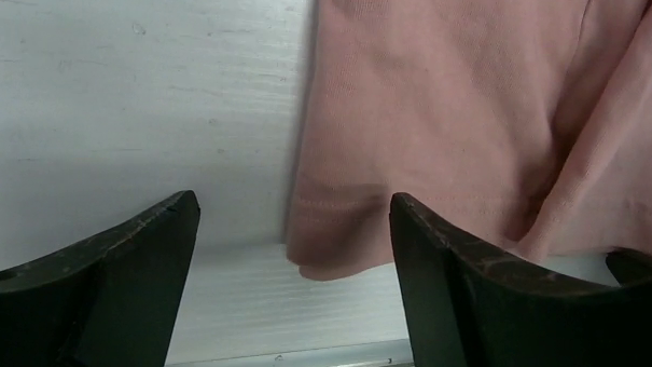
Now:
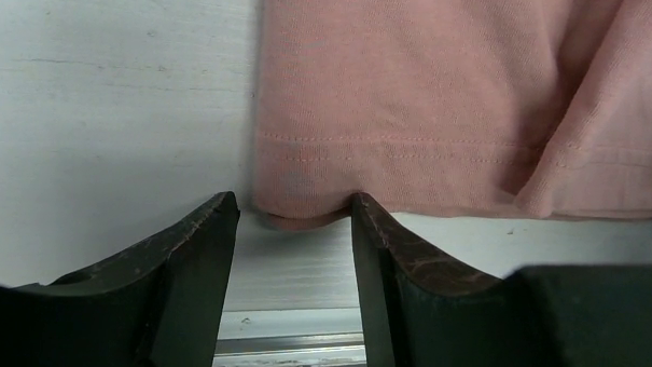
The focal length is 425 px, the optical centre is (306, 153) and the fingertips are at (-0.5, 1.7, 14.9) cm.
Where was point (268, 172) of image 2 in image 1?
[306, 233]
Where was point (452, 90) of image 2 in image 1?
[465, 156]
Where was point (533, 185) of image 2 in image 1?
[534, 236]
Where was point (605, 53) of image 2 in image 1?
[591, 130]
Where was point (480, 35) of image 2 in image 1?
[489, 110]
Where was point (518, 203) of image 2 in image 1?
[520, 250]
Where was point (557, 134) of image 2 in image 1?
[554, 193]
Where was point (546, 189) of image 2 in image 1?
[544, 240]
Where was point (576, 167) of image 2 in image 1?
[568, 222]
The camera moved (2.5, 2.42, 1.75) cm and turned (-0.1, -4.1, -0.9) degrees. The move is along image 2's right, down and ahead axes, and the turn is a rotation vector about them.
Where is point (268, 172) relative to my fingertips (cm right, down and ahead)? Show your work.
Same point in image 1: (306, 233)
Lens distortion: small
Without the rotation = (306, 233) rotated by (0.1, 4.1, 0.9) degrees = (335, 233)
Shift in x = 335 − 268 = 67 px
Pixels from centre = 335 − 306 = 29 px
Depth = (focal length × move right − pixels from centre × move ahead) ÷ shift = (425 × 2.5 − 29 × 1.75) ÷ 67 = (1062.5 − 50.75) ÷ 67 = 1011.75 ÷ 67 = 15.1 cm
Right of the camera = (x − centre x) × depth ÷ focal length = (268 − 306) × 15.1 ÷ 425 = -1.4 cm
Down from the camera = (y − centre y) × depth ÷ focal length = (172 − 153) × 15.1 ÷ 425 = 0.7 cm
Offset = (right, down, depth) − fingertips = (-1.4, 0.7, 15.1) − (-0.5, 1.7, 14.9) = (-0.9, -1.0, 0.2) cm
Between the fingers? maybe
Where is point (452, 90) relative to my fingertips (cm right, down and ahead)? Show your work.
Same point in image 1: (465, 156)
Lens distortion: small
Without the rotation = (465, 156) rotated by (0.1, 4.1, 0.9) degrees = (501, 158)
Shift in y = 158 − 90 = 68 px
Pixels from centre = 158 − 153 = 5 px
Depth = (focal length × move down − pixels from centre × move ahead) ÷ shift = (425 × 2.42 − 5 × 1.75) ÷ 68 = (1028.5 − 8.75) ÷ 68 = 1019.75 ÷ 68 = 15.0 cm
Right of the camera = (x − centre x) × depth ÷ focal length = (452 − 306) × 15.0 ÷ 425 = 5.2 cm
Down from the camera = (y − centre y) × depth ÷ focal length = (90 − 153) × 15.0 ÷ 425 = -2.2 cm
Offset = (right, down, depth) − fingertips = (5.2, -2.2, 15.0) − (-0.5, 1.7, 14.9) = (5.7, -3.9, 0.1) cm
Between the fingers? no
